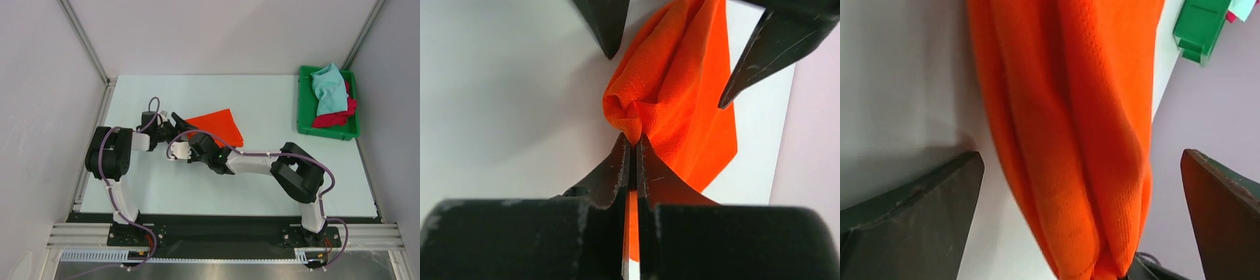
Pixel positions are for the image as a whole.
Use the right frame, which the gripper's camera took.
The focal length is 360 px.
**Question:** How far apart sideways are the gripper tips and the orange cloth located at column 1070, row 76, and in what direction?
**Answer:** 0.1 centimetres left

